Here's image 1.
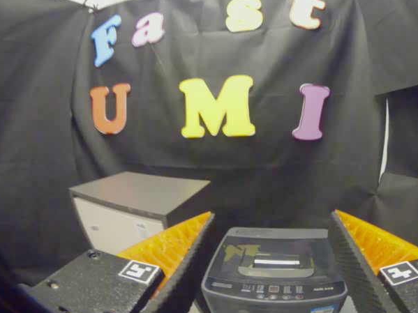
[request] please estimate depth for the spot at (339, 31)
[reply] 55.7cm
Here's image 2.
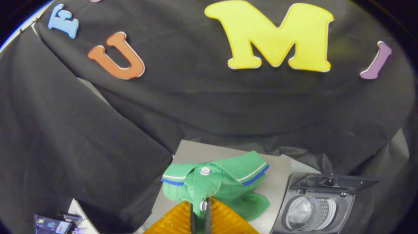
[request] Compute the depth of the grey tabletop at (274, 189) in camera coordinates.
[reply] 34.4cm
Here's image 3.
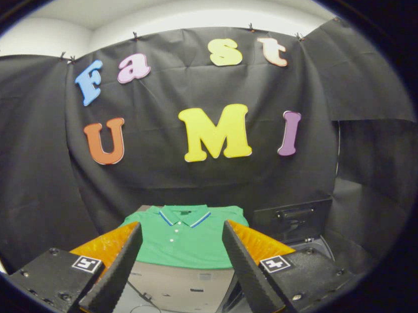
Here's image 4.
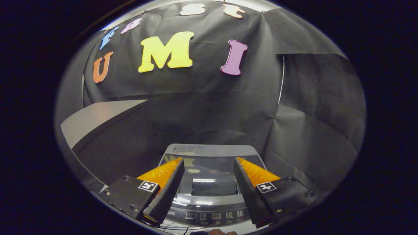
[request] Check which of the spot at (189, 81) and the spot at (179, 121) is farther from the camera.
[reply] the spot at (179, 121)
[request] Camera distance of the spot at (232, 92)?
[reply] 49.7cm
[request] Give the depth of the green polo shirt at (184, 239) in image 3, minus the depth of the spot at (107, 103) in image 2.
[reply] -54.1cm
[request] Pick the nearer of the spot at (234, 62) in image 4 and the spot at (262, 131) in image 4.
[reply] the spot at (234, 62) in image 4
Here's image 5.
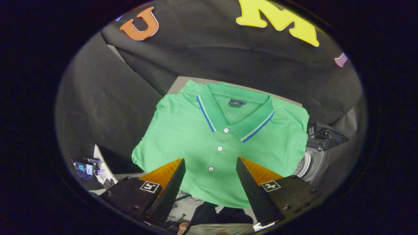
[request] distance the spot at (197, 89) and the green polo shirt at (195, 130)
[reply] 10.9cm
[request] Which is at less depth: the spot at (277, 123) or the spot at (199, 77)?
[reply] the spot at (277, 123)
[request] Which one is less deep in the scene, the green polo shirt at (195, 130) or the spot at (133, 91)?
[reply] the green polo shirt at (195, 130)
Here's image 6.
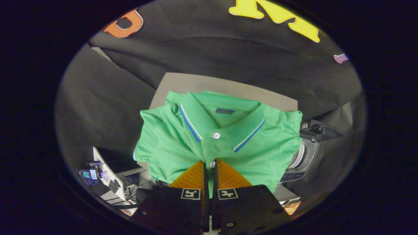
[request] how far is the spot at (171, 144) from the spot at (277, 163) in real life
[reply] 21.1cm
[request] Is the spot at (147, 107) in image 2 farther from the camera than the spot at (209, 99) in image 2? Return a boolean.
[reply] true
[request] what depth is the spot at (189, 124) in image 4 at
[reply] 55.7cm
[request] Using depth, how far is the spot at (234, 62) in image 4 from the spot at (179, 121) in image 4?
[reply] 43.7cm
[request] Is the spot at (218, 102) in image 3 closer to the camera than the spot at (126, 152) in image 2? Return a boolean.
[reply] true
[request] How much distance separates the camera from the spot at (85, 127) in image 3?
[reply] 83.2cm
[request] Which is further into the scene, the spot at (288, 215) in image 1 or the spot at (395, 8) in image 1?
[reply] the spot at (288, 215) in image 1
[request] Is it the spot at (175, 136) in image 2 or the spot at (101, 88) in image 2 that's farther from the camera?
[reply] the spot at (175, 136) in image 2
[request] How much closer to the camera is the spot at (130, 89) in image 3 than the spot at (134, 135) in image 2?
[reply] 25.3cm
